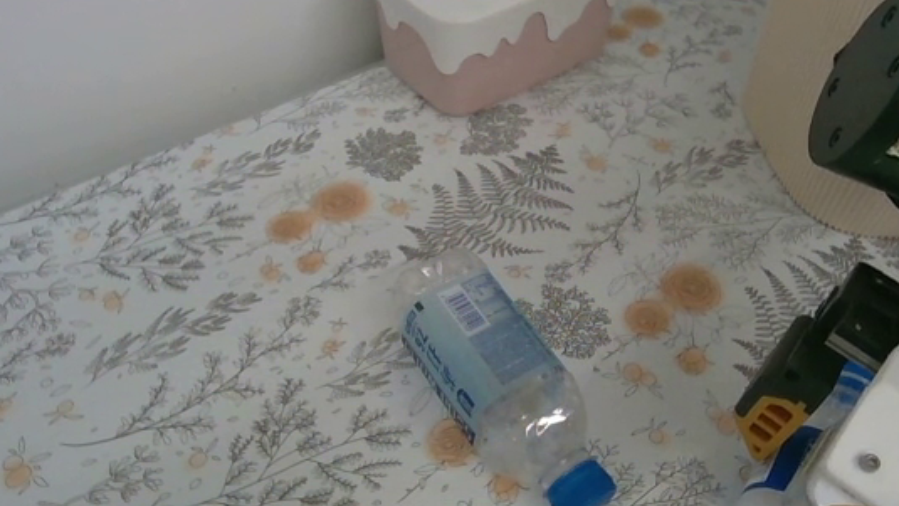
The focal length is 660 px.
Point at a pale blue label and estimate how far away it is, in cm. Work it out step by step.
Pixel: (491, 374)
Opposite edges: (430, 381), (518, 311)
Size in pixels = √((518 − 430)² + (381 − 311)²) = 112 px
Real size ≈ 6.1 cm
Distance = focal length × real size / size in pixels = 660 × 6.1 / 112 = 35.9 cm
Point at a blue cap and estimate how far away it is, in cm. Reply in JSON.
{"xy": [582, 491], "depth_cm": 31.7}
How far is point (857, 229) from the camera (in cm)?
46.2
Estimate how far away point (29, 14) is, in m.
0.437
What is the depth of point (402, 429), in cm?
37.5
